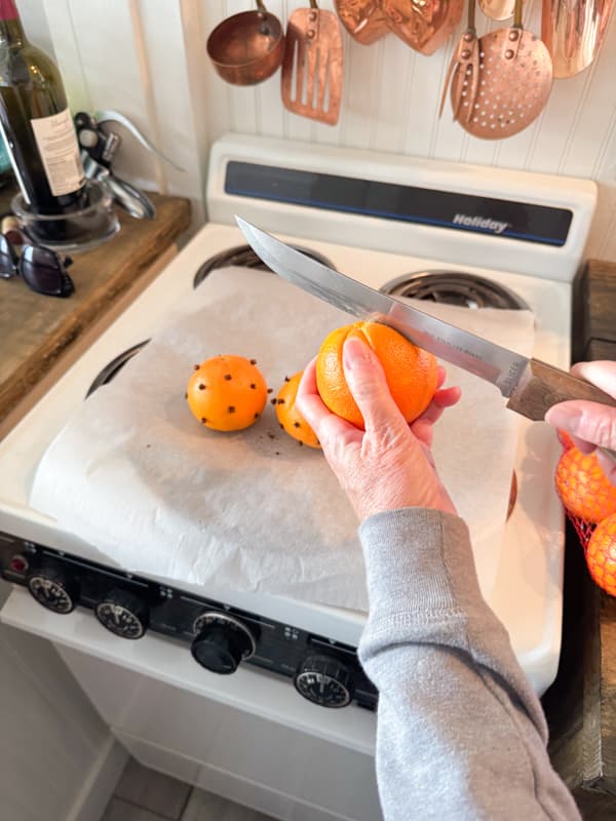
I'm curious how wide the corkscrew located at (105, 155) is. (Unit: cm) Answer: 8.2 cm.
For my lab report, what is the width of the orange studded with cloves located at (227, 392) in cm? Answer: 6.7 cm.
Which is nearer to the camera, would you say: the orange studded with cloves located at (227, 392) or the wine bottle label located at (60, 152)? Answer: The orange studded with cloves.
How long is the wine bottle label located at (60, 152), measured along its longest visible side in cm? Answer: 8.0 cm.
